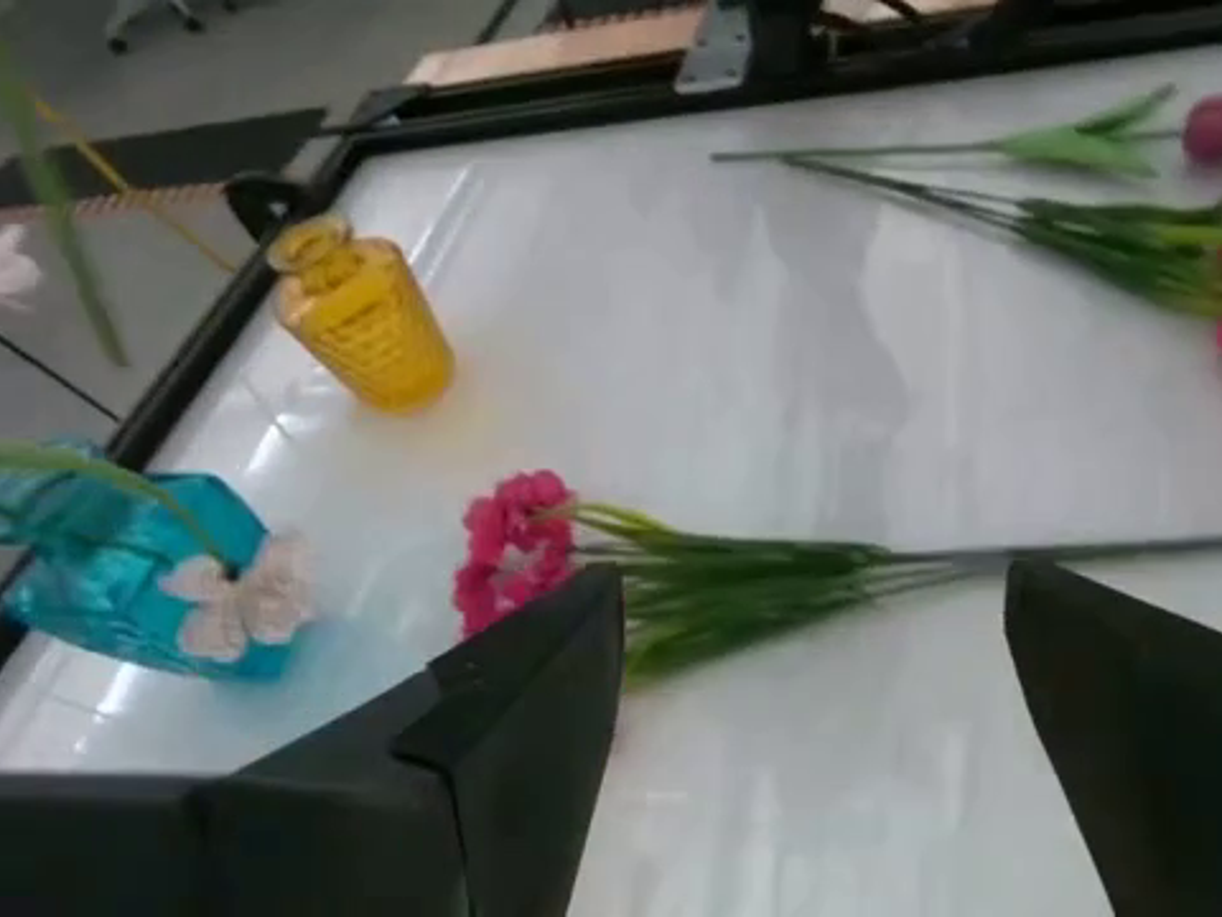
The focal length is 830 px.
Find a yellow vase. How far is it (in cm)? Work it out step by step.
Pixel: (362, 312)
Edges: (315, 359), (409, 265)
Size in the image = sqrt((409 - 315)^2 + (359 - 265)^2) = 133 px
Real size: about 7.2 cm
Distance = focal length * real size / size in the image = 830 * 7.2 / 133 = 44.9 cm
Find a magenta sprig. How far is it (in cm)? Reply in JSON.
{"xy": [505, 515], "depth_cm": 38.1}
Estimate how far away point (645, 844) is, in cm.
30.1
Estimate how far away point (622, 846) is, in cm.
30.2
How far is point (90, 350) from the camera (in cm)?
229.0
